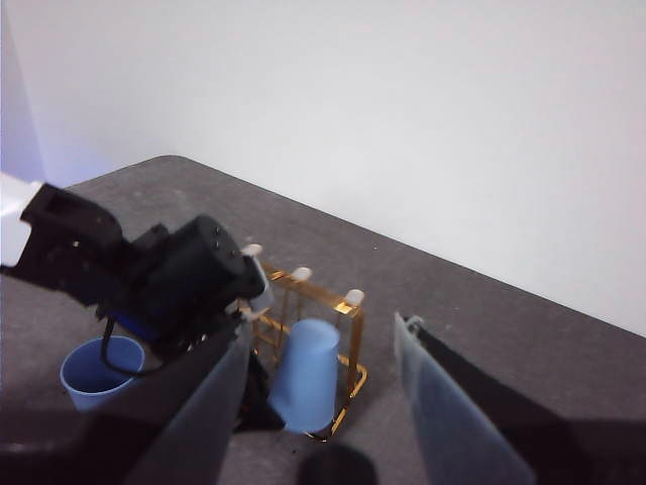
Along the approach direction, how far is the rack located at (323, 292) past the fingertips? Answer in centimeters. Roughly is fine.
about 37 cm
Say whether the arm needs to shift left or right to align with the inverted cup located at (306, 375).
left
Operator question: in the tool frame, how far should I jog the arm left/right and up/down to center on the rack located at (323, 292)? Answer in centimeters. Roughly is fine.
left by 1 cm / down by 17 cm
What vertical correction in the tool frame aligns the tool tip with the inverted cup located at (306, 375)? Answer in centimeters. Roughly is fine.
down by 25 cm
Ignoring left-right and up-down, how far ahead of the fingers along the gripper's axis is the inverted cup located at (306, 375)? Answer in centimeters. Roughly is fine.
about 31 cm
